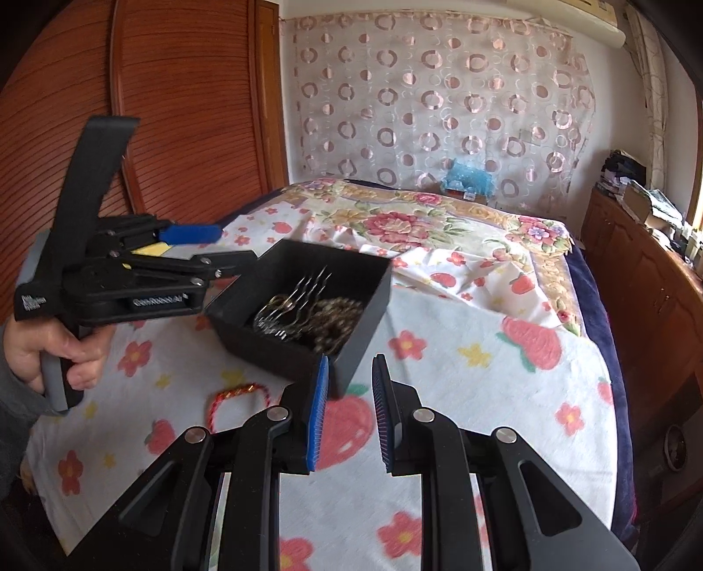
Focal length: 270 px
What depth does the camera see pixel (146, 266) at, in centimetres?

Close to 11.9 centimetres.

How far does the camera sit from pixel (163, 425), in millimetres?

Depth: 176 millimetres.

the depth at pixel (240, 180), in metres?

I'd estimate 1.122 metres.

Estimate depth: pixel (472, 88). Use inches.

Somewhere near 50.4 inches.

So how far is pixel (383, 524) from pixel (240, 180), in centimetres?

It's about 132.9 centimetres.

